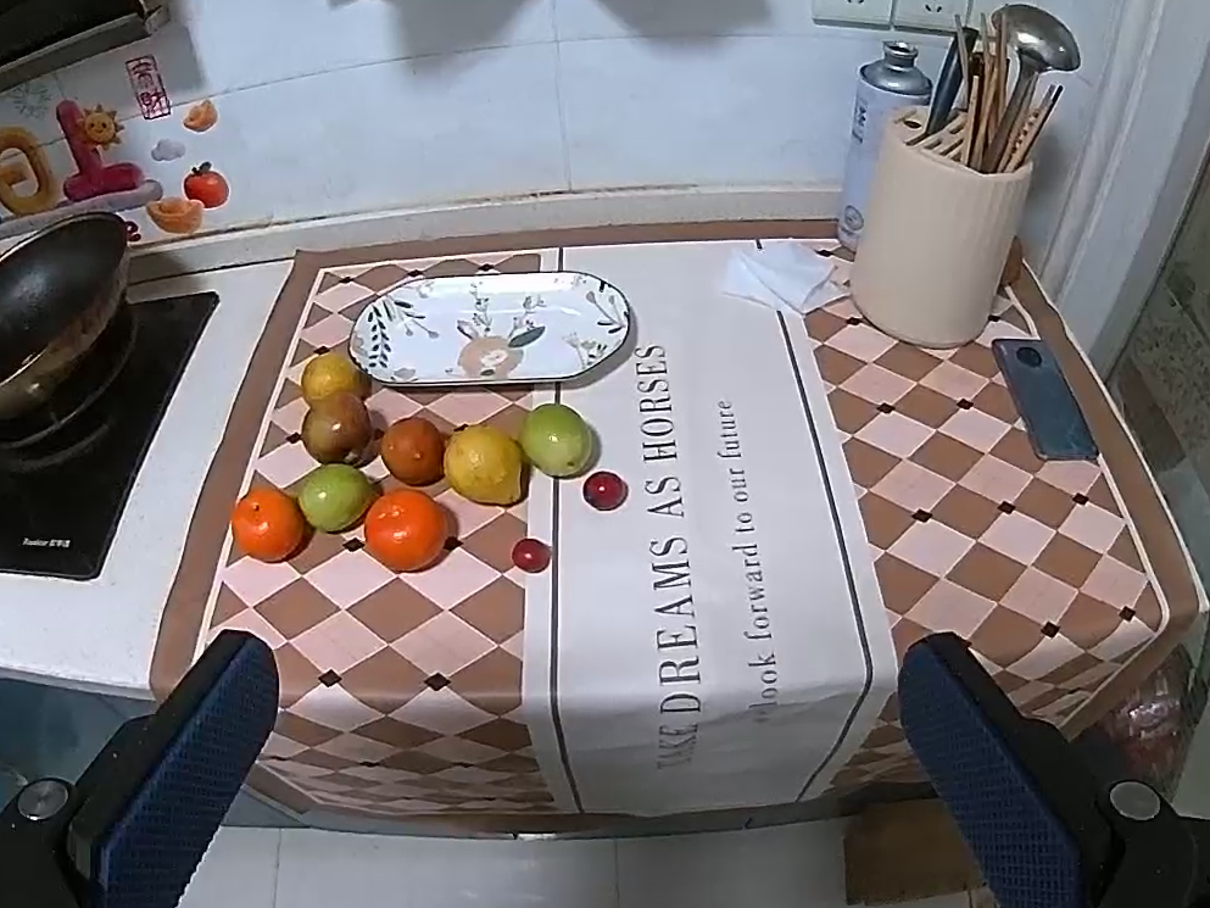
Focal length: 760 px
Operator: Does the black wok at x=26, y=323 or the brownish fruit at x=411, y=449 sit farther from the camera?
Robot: The black wok.
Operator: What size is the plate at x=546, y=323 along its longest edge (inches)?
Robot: About 11.0 inches.
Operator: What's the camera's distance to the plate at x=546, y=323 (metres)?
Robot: About 0.750 metres.
